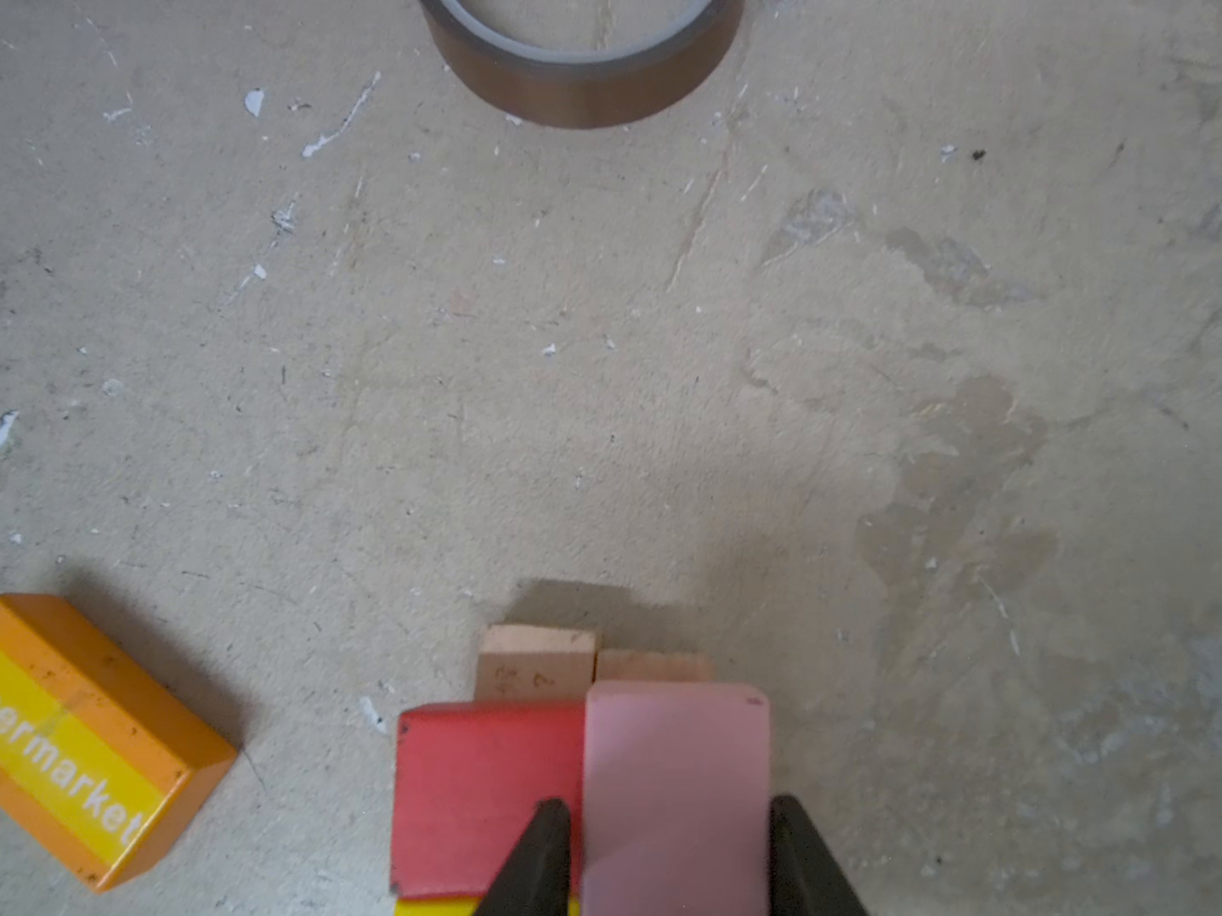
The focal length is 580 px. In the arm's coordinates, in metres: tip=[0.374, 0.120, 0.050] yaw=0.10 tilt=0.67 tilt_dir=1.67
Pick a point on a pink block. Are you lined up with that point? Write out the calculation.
Pink block: at (676, 821)
Spot straight below the gripper: (658, 834)
Error right in the image ≈ 0.002 m
Error up in the image ≈ 0.007 m
Image right, in the arm's axes = (cos(yaw), sin(yaw)) = (cos(0.10), sin(0.10)) = (0.995, 0.100)
Image up, in the arm's axes = (-sin(yaw), cos(yaw)) = (-0.100, 0.995)
Move = error right · image right + error up · image up = 0.002 · (0.995, 0.100) + 0.007 · (-0.100, 0.995) = (0.001, 0.007) m
New position = tip + move = (0.374, 0.120) + (0.001, 0.007) = (0.375, 0.127) m
Distance to move = √(0.001² + 0.007²) = 0.007 m
Lined up (within 0.02 m)? 0.007 < 0.02, so yes
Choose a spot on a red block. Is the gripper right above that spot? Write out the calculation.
Red block: at (482, 795)
Spot straight below the gripper: (658, 834)
Error right in the image ≈ -0.032 m
Error up in the image ≈ 0.003 m
Image right, in the arm's axes = (cos(yaw), sin(yaw)) = (cos(0.10), sin(0.10)) = (0.995, 0.100)
Image up, in the arm's axes = (-sin(yaw), cos(yaw)) = (-0.100, 0.995)
Move = error right · image right + error up · image up = -0.032 · (0.995, 0.100) + 0.003 · (-0.100, 0.995) = (-0.032, 0.000) m
New position = tip + move = (0.374, 0.120) + (-0.032, 0.000) = (0.342, 0.120) m
Distance to move = √((-0.032)² + 0.000²) = 0.032 m
Lined up (within 0.02 m)? 0.032 ≥ 0.02, so no
